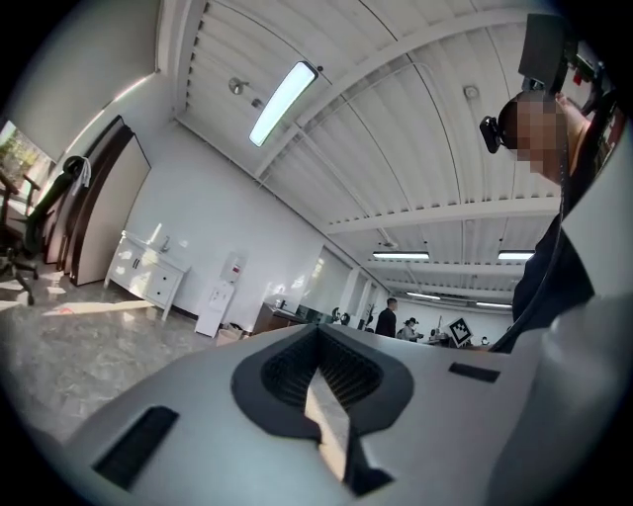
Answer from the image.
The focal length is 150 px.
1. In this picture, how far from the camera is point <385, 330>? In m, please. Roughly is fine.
Approx. 2.55 m.
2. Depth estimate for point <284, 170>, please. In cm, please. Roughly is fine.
Approx. 248 cm.
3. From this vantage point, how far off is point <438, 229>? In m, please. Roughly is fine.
Approx. 2.25 m.
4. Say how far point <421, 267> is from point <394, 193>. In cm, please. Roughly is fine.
Approx. 255 cm.
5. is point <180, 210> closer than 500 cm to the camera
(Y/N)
Y.
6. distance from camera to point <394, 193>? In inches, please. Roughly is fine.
Approx. 80 in.
